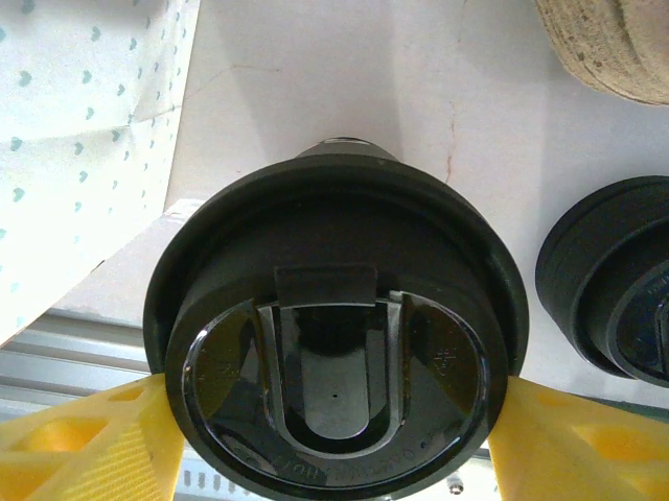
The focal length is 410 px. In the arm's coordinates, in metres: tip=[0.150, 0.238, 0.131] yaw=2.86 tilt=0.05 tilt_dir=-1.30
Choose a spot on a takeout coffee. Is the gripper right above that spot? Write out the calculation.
Takeout coffee: pixel (335, 344)
Where the gripper would land: (338, 397)
Error right in the picture ≈ 0.000 m
Error up in the picture ≈ 0.020 m
Picture right, in the arm's axes = (cos(yaw), sin(yaw)) = (cos(2.86), sin(2.86)) = (-0.961, 0.278)
Picture up, in the arm's axes = (-sin(yaw), cos(yaw)) = (-0.278, -0.961)
Move = error right × picture right + error up × picture up = 0.000 × (-0.961, 0.278) + 0.020 × (-0.278, -0.961) = (-0.006, -0.019) m
New position = tip + move = (0.150, 0.238) + (-0.006, -0.019) = (0.144, 0.219) m
Distance to move = √((-0.006)² + (-0.019)²) = 0.01992 m
Lined up (within 0.02 m)? 0.01992 < 0.02, so yes
